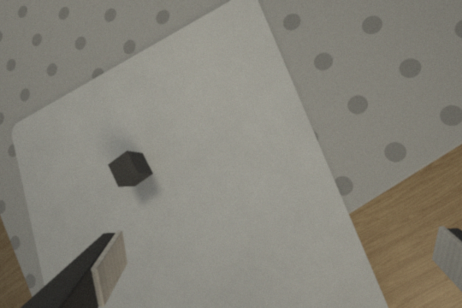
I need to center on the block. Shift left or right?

Left

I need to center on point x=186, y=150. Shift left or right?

Left

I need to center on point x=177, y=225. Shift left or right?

Left

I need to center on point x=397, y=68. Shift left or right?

Right

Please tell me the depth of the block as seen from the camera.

34.3 centimeters

